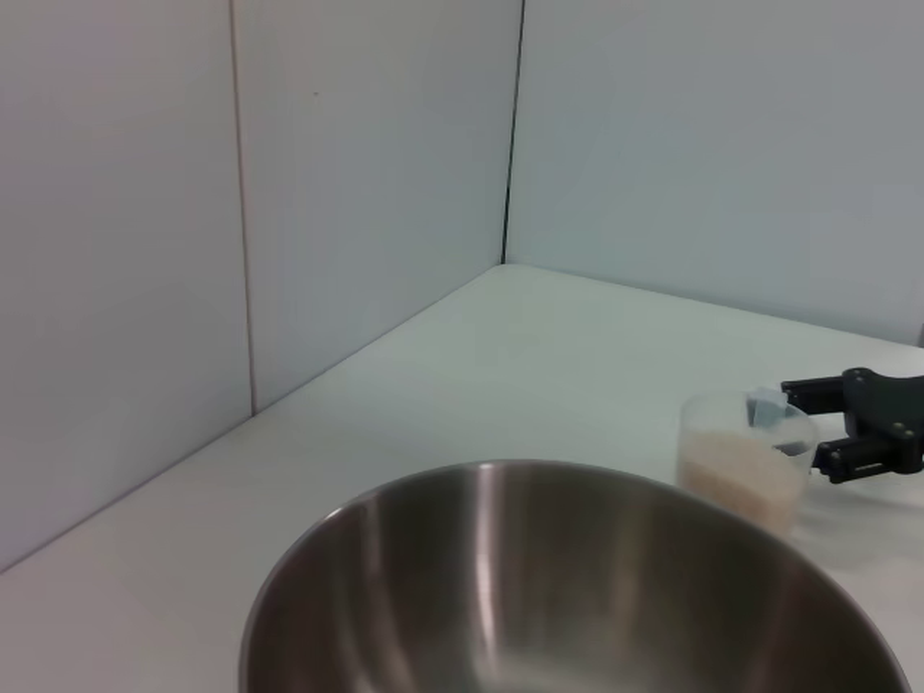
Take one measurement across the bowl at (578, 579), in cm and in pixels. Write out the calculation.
Physical size: about 20.8 cm
Opposite edges: (269, 576), (826, 576)
Apparent size = 826 - 269 = 557 px
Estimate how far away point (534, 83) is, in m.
0.842
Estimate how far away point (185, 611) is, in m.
0.435
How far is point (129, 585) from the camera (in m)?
0.450
